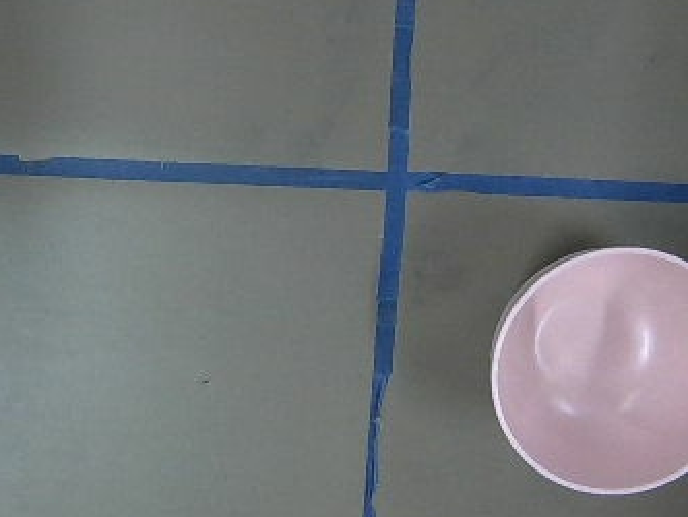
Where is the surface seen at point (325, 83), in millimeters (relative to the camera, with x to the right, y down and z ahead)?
(-9, -86, 473)

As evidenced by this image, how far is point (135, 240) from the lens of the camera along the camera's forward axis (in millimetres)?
482

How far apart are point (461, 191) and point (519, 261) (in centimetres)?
4.8

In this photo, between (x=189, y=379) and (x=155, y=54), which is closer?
(x=155, y=54)

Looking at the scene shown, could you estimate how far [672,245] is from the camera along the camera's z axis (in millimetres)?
502

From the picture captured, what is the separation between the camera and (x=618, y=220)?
497mm

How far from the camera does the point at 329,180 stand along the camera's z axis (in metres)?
0.483

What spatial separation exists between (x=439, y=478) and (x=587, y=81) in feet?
0.722

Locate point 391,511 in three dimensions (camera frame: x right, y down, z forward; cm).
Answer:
(2.5, 13.6, 51.9)

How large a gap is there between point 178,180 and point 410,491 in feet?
0.674

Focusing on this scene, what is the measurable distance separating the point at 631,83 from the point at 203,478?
0.981 feet

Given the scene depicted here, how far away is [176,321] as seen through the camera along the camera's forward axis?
491 mm

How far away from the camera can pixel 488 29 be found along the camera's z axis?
1.554 feet

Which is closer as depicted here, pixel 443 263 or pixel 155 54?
pixel 155 54

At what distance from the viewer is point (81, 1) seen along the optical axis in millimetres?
458

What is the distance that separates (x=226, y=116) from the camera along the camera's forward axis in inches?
18.63

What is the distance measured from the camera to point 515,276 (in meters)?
0.500

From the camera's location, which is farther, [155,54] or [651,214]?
[651,214]

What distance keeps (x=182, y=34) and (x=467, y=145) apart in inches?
5.98

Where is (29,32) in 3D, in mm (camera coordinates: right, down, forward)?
(-153, -110, 459)

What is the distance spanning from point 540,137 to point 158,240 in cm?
19.9
